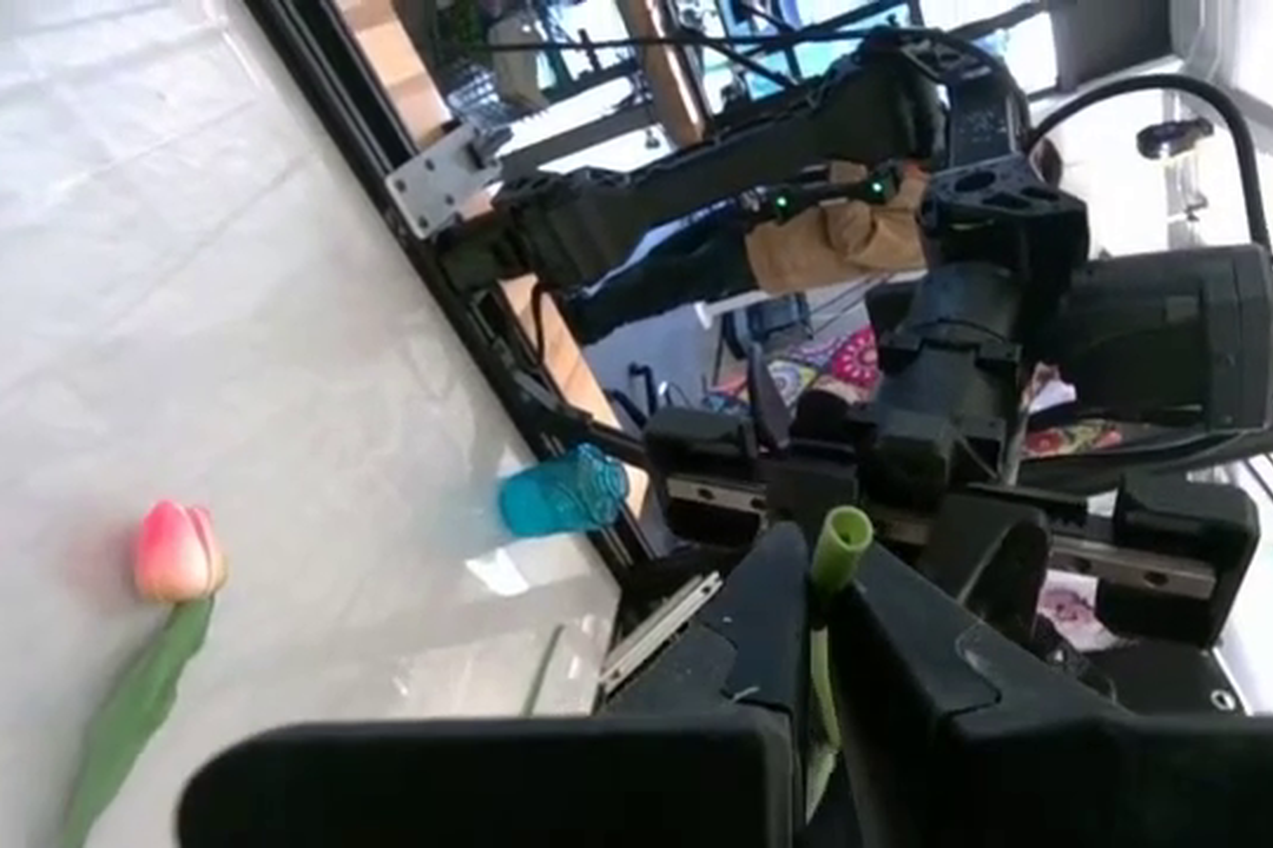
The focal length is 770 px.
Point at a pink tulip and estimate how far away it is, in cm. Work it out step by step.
Pixel: (180, 561)
Edges: (180, 505), (180, 601)
Size in pixels = 601 − 505 = 96 px
True size ≈ 4.2 cm
Depth = focal length × true size / size in pixels = 770 × 4.2 / 96 = 33.7 cm
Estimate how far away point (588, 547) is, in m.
0.751
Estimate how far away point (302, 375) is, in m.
0.464
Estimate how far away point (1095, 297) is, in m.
0.269
